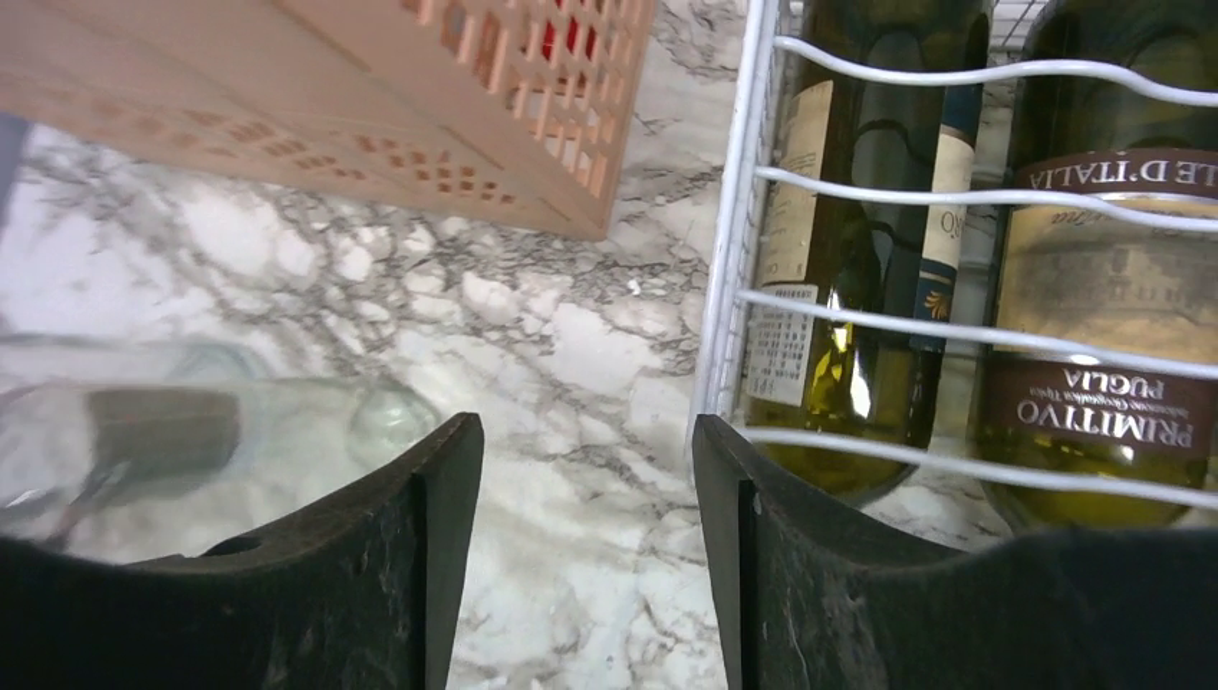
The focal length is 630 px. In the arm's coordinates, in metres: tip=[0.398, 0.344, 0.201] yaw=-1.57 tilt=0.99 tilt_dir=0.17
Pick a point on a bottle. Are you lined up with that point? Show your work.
Bottle: at (839, 377)
Where the gripper would land, going straight down: (690, 418)
Gap right in the picture ≈ 0.065 m
Gap up in the picture ≈ 0.016 m
Picture right, in the arm's axes = (cos(yaw), sin(yaw)) = (cos(-1.57), sin(-1.57)) = (0.001, -1.000)
Picture up, in the arm's axes = (-sin(yaw), cos(yaw)) = (1.000, 0.001)
Move = gap right × picture right + gap up × picture up = 0.065 × (0.001, -1.000) + 0.016 × (1.000, 0.001) = (0.016, -0.065) m
Goal = tip + move = (0.398, 0.344) + (0.016, -0.065) = (0.414, 0.279) m
Distance to move = √(0.016² + (-0.065)²) = 0.067 m
Lined up (within 0.02 m)? 0.067 ≥ 0.02, so no
